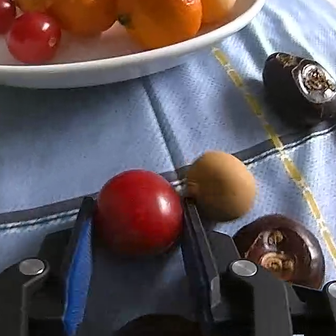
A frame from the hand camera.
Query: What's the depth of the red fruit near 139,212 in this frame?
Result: Close to 10.1 cm.
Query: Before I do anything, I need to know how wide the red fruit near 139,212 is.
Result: My estimate is 2.9 cm.
